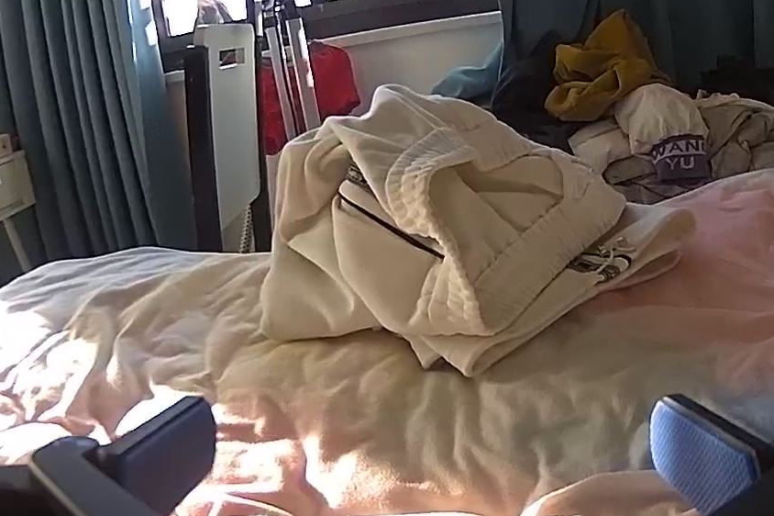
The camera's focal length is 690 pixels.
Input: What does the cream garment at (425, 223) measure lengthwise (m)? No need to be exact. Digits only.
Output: 0.35
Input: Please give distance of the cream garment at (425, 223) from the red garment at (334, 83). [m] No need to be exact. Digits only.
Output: 1.26
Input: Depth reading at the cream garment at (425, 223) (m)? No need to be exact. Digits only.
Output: 0.47
